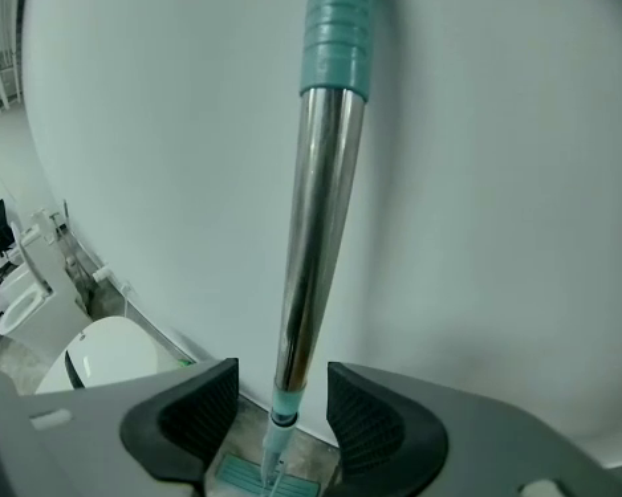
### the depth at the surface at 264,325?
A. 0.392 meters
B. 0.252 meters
B. 0.252 meters

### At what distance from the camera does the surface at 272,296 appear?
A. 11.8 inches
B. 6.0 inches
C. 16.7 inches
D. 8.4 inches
D. 8.4 inches

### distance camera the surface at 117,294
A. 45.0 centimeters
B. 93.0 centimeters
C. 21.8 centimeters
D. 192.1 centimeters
B. 93.0 centimeters

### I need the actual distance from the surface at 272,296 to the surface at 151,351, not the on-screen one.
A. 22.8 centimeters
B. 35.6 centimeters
B. 35.6 centimeters

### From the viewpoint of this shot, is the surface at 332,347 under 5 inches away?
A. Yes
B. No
B. No

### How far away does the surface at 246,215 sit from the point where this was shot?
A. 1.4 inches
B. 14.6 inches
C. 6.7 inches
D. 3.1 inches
C. 6.7 inches

